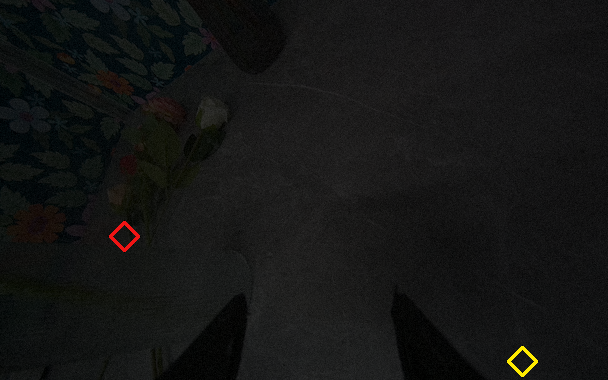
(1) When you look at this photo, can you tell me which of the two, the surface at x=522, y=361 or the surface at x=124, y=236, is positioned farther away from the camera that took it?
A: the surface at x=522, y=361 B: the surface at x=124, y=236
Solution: B
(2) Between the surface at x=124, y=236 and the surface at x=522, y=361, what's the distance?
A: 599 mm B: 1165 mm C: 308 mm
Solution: A
